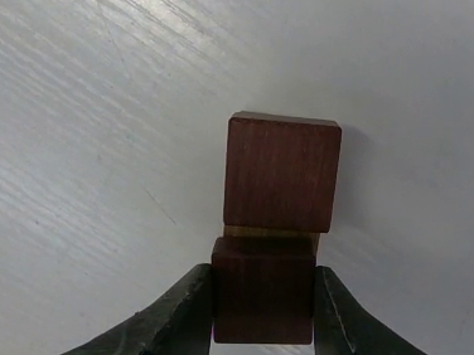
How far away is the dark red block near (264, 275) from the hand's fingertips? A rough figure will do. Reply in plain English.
The gap is 12 millimetres.
